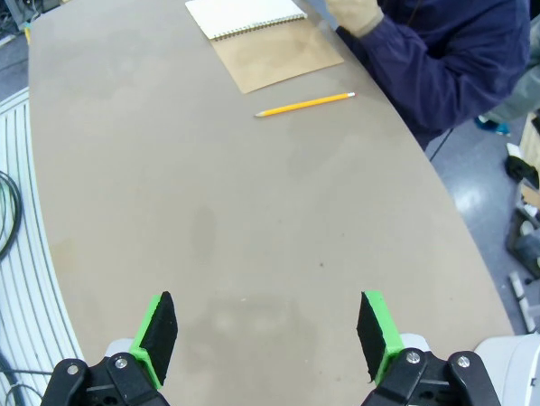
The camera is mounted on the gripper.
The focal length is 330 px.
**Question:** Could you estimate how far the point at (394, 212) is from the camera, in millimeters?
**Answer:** roughly 462 mm

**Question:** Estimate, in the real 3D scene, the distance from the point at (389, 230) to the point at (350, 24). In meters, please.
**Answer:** roughly 0.325 m

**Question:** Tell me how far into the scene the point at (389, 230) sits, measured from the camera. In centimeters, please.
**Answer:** roughly 45.2 cm

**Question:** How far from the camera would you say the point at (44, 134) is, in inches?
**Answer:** roughly 17.5 in

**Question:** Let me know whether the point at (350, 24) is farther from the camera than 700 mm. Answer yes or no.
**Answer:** no

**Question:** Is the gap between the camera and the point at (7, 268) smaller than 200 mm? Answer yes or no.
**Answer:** no

